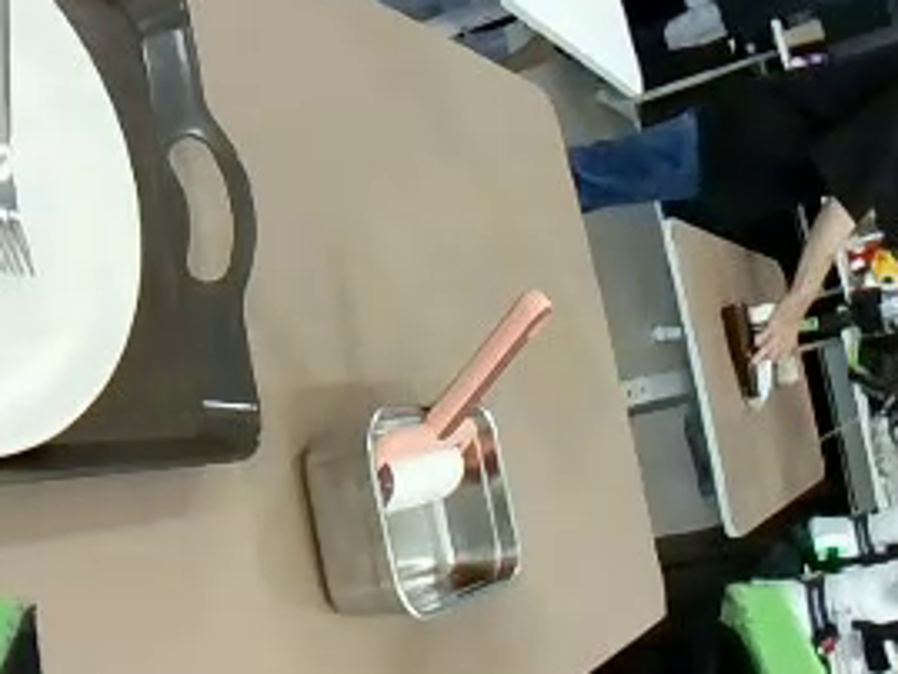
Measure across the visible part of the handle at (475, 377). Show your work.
True size ~ 11.0 cm
Edge pixels: (430, 433), (542, 296)
Apparent size = sqrt((542 - 430)**2 + (433 - 296)**2) = 177 px
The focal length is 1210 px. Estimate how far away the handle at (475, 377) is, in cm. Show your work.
Depth = focal length * true size / apparent size = 1210 * 11.0 / 177 = 75.2 cm
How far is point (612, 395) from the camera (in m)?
1.260
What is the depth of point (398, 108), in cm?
97.3
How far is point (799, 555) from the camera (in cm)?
248.0
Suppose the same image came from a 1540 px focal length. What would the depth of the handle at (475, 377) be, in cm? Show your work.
Depth = focal length * true size / apparent size = 1540 * 11.0 / 177 = 95.7 cm
